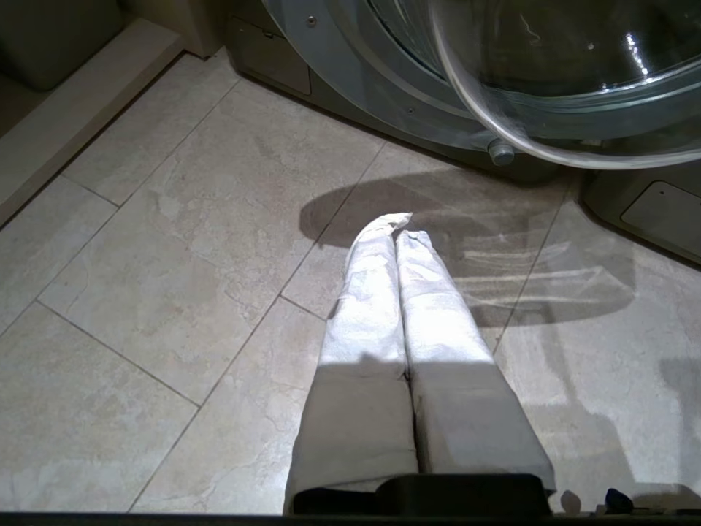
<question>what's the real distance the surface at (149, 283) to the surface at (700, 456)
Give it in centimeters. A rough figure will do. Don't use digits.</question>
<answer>Eighty-four centimetres</answer>
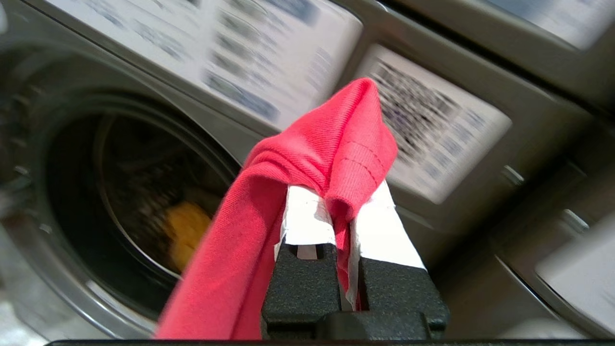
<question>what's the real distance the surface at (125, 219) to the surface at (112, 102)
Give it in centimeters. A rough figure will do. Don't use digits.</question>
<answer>Thirty-five centimetres</answer>
